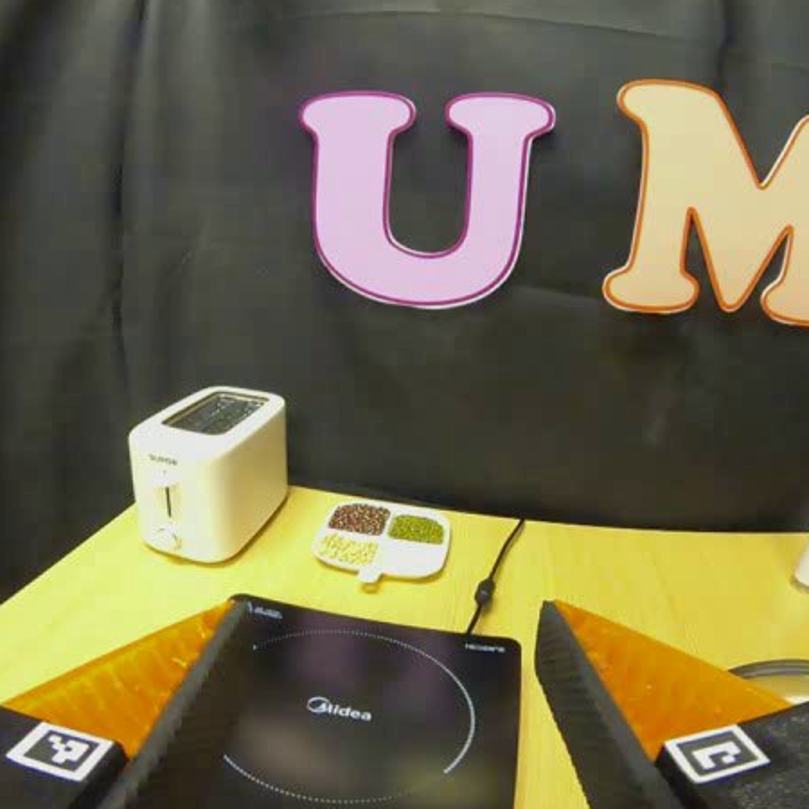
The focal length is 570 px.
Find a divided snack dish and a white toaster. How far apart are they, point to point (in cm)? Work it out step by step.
Divided snack dish: at (380, 542), depth ≈ 62.8 cm
White toaster: at (205, 471), depth ≈ 52.1 cm
Difference across the image ≈ 19.8 cm
Depth difference = 62.8 - 52.1 = 10.7 cm
Straight-line distance = √(difference across the image² + depth difference²) = √(19.8² + 10.7²) = 22.5 cm
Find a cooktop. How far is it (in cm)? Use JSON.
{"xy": [353, 754], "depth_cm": 29.9}
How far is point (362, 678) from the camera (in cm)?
37.6
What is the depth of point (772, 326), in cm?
58.0
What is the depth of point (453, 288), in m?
0.649
